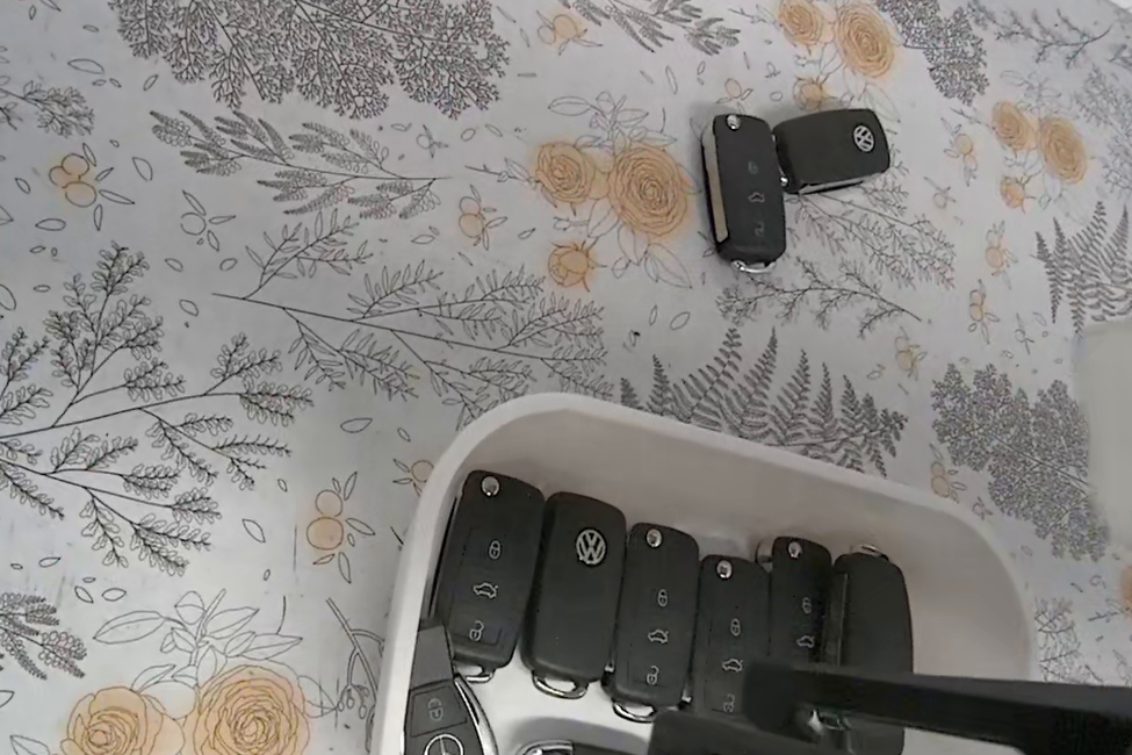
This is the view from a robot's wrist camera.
Prompt: I need the image direction: is the car key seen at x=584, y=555 up or down from the buttoned fob seen at x=445, y=730 in this shot?
Options: down | up
Response: up

Prompt: On the screen, to get to the chrome-ended fob seen at x=483, y=580, which vertical direction does the buttoned fob seen at x=445, y=730 need to take?
Options: up | down
Response: up

Prompt: Is the car key less than 6 centimetres wide from edge to edge?
Options: No | Yes
Response: Yes

